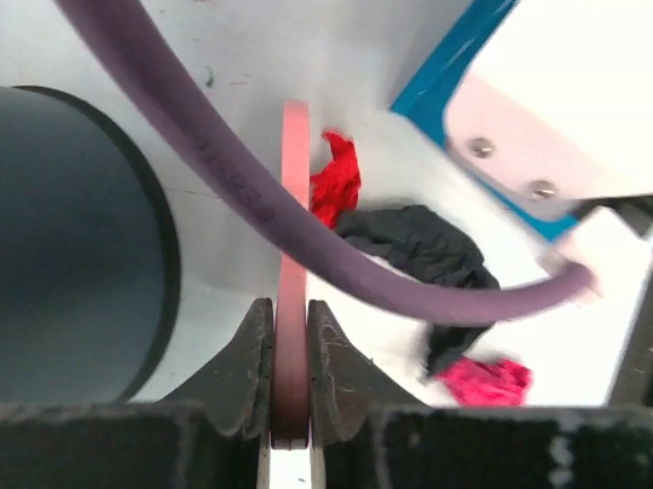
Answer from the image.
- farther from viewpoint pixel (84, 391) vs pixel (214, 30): pixel (214, 30)
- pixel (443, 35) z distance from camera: 0.270 m
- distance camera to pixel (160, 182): 0.319 m
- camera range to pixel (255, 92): 0.297 m
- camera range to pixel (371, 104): 0.282 m
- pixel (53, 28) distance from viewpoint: 0.324 m
